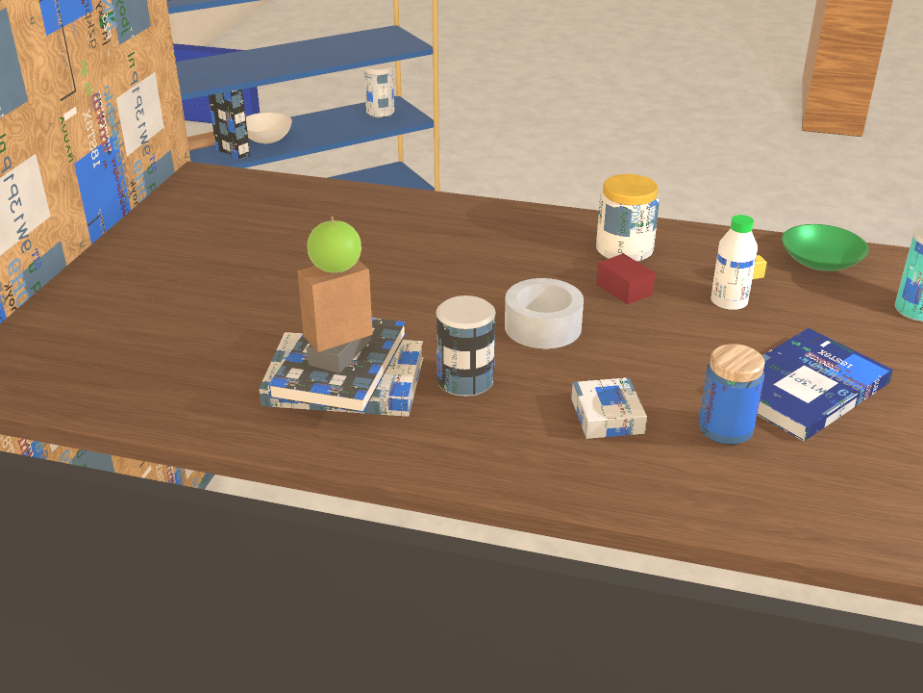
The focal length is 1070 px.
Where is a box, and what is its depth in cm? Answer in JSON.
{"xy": [609, 408], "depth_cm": 129.8}
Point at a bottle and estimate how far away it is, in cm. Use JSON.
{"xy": [735, 265], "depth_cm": 149.9}
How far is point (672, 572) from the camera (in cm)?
204.3
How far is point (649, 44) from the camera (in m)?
4.613
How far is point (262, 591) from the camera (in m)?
1.070
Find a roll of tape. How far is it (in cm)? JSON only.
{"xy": [539, 323], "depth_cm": 143.3}
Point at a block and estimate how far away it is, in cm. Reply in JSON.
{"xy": [625, 278], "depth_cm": 153.6}
